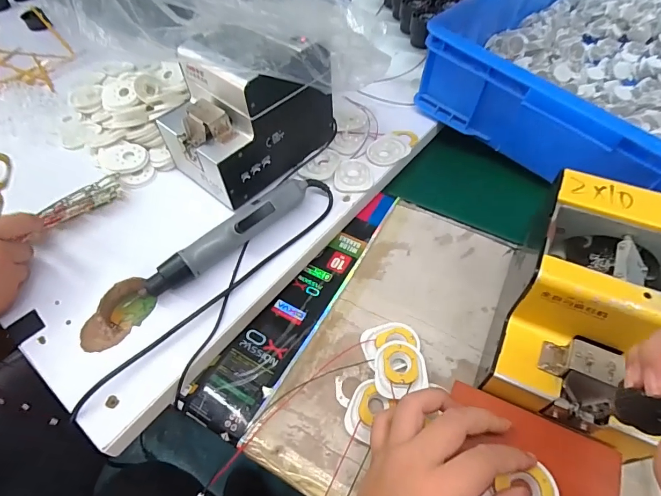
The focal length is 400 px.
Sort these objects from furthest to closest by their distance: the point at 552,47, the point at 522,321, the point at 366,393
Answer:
the point at 552,47 → the point at 366,393 → the point at 522,321

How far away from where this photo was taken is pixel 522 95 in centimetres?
46.1

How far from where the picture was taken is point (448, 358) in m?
0.405

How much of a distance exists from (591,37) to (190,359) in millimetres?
819

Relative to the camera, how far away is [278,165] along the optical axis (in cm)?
50.7

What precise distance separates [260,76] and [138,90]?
27.9 centimetres

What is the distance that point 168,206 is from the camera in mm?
542

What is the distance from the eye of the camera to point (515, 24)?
0.674m

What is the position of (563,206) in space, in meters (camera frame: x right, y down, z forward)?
(0.191, -0.034, 0.326)

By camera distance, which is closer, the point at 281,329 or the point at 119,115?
the point at 281,329

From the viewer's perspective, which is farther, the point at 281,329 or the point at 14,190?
the point at 14,190

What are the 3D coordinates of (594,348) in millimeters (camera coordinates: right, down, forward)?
(197, 75, 297)

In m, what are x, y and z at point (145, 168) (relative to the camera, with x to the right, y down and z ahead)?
(-0.249, -0.106, 0.534)

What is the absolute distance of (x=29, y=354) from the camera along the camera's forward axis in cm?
40.1

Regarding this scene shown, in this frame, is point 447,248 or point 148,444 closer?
point 447,248

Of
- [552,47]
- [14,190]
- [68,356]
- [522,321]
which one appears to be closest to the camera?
[522,321]

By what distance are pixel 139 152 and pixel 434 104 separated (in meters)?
0.417

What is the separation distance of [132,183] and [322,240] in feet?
0.872

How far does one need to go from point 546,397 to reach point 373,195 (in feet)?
1.001

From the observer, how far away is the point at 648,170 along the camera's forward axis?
1.399 feet

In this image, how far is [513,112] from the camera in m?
0.491

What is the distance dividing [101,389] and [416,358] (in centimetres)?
29.5

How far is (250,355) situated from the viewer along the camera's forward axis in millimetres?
412
